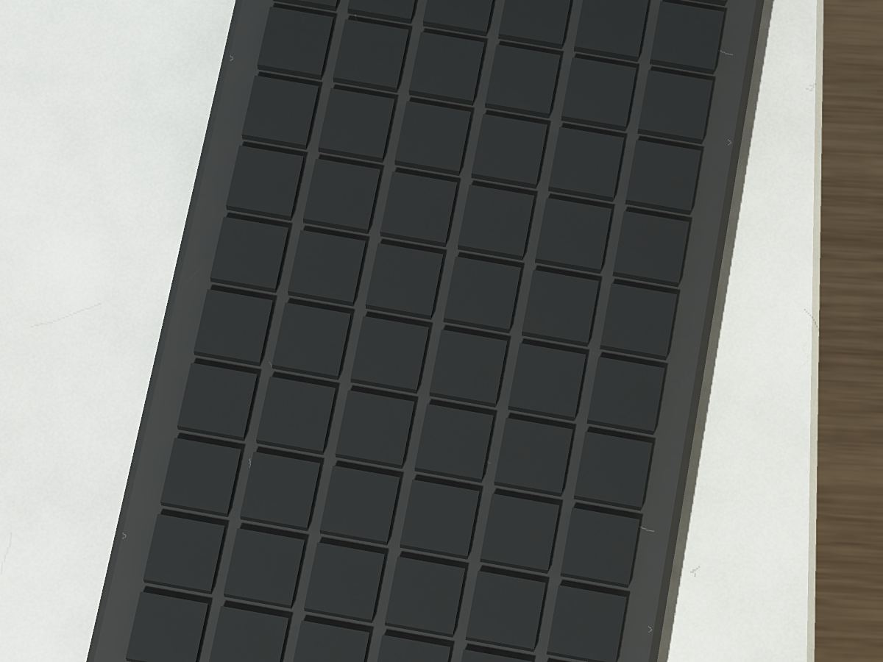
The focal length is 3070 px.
> the depth at the surface at x=188, y=505? Answer in a sentence.
The range from the camera to the surface at x=188, y=505 is 71.9 centimeters.
> Roughly how far is the surface at x=199, y=154 from the surface at x=792, y=549 in the actual scene? Answer in a sentence.
The surface at x=199, y=154 and the surface at x=792, y=549 sit about 17.6 centimeters from each other.
> Determine whether the surface at x=792, y=549 is located at a distance greater than 90 centimeters from the camera. Return a boolean.
false
> depth from camera for the surface at x=508, y=645
Answer in a sentence.
The camera is separated from the surface at x=508, y=645 by 70.9 centimeters.
> Work out how far the surface at x=294, y=109 is from the camera's viewpoint. Answer in a sentence.
The surface at x=294, y=109 is at a depth of 75.3 centimeters.
> Distance from camera to the surface at x=199, y=154: does it exceed 40 centimeters? Return a boolean.
true
> In this picture, how far from the camera is the surface at x=572, y=660? Answer in a sentence.
Judging by eye, the surface at x=572, y=660 is 71.0 centimeters from the camera.
